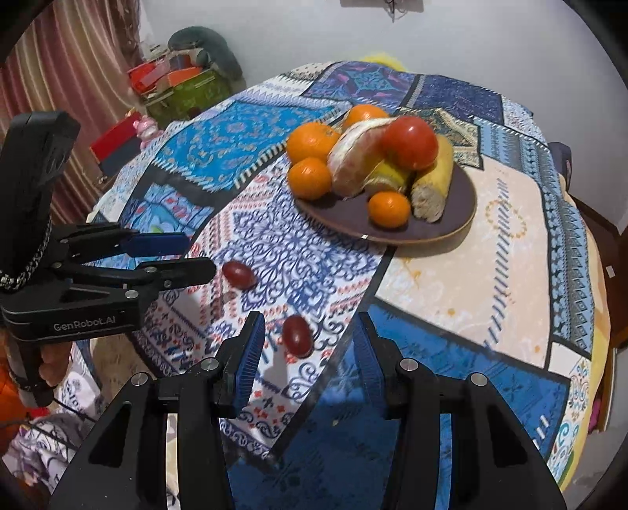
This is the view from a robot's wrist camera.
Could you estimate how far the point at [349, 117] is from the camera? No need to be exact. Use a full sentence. The point at [349, 117] is at a depth of 22 centimetres.
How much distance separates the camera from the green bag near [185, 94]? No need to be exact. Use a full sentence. The camera sees the green bag near [185, 94] at a depth of 104 centimetres.
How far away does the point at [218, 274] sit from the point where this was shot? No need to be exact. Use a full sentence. Relative to the camera, the point at [218, 274] sits at a depth of 20 centimetres.
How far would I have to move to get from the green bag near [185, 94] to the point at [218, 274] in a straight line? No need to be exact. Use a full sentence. The 3D distance between the green bag near [185, 94] and the point at [218, 274] comes to 144 centimetres.
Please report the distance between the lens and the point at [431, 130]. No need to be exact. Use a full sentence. The depth of the point at [431, 130] is 16 centimetres.
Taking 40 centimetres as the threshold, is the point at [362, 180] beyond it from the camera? No.
